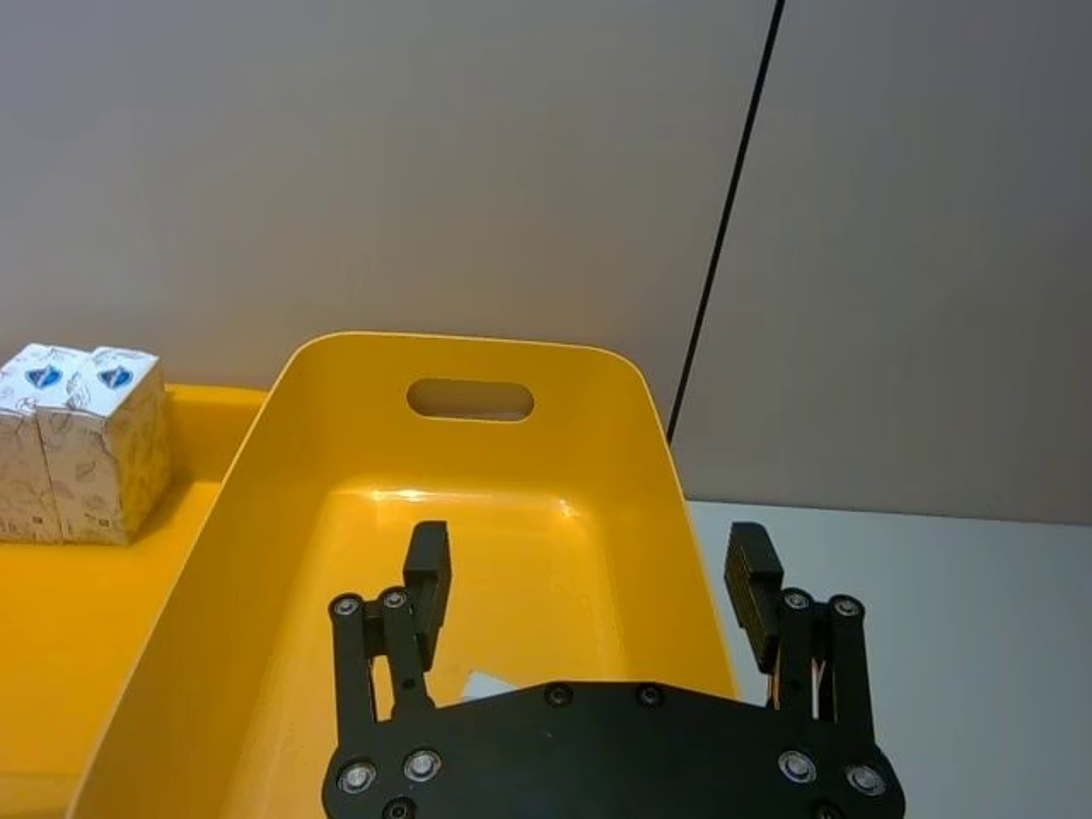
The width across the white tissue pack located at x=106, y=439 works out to 6.7 cm.
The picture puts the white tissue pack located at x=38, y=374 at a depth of 35.3 cm.
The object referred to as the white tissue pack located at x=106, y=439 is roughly 11.1 cm long.
